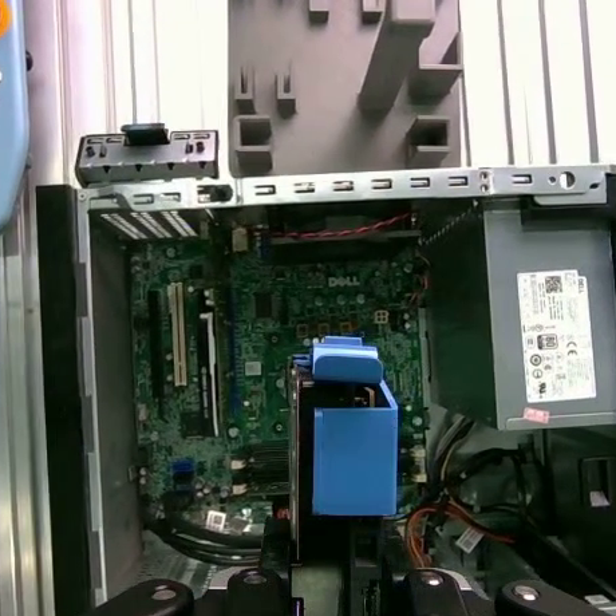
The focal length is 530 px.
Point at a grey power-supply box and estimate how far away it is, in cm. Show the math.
Pixel: (525, 335)
Edge pixels: (519, 204), (531, 427)
Apparent span = √((531 - 519)² + (427 - 204)²) = 223 px
Actual span ≈ 13.3 cm
Distance from the camera = focal length · actual span / apparent span = 530 · 13.3 / 223 = 31.6 cm
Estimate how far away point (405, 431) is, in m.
0.452
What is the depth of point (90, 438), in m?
0.294
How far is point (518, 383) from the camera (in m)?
0.313
